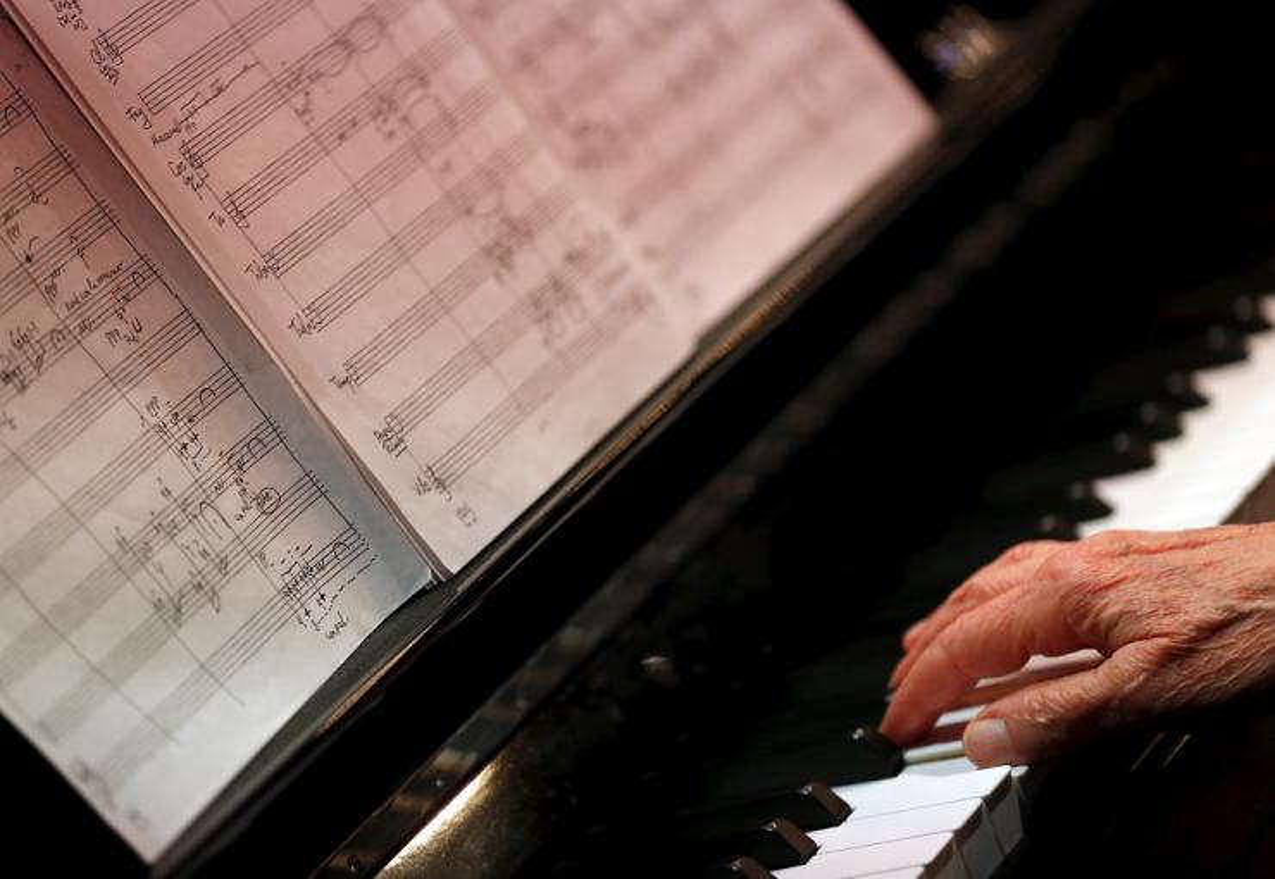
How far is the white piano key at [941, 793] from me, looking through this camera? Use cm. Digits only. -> 59.5
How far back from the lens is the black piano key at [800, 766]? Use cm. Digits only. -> 63.2
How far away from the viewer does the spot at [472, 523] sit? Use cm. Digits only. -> 61.4
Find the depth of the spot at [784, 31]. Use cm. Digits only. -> 76.9
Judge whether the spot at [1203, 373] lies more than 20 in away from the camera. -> Yes.
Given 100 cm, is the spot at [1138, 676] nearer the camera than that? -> Yes.
